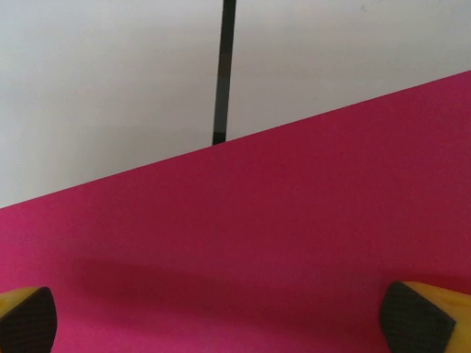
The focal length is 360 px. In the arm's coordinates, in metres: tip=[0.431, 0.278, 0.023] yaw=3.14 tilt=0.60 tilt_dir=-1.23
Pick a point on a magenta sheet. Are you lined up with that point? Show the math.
Magenta sheet: at (285, 222)
Where the gripper would land if lowered straight down: (226, 295)
Error right in the picture ≈ 0.017 m
Error up in the picture ≈ 0.020 m
Picture right, in the arm's axes = (cos(yaw), sin(yaw)) = (cos(3.14), sin(3.14)) = (-1.000, 0.002)
Picture up, in the arm's axes = (-sin(yaw), cos(yaw)) = (-0.002, -1.000)
Move = error right × picture right + error up × picture up = 0.017 × (-1.000, 0.002) + 0.020 × (-0.002, -1.000) = (-0.017, -0.020) m
Target = tip + move = (0.431, 0.278) + (-0.017, -0.020) = (0.414, 0.258) m
Distance to move = √((-0.017)² + (-0.020)²) = 0.026 m
Lined up (within 0.02 m)? 0.026 ≥ 0.02, so no
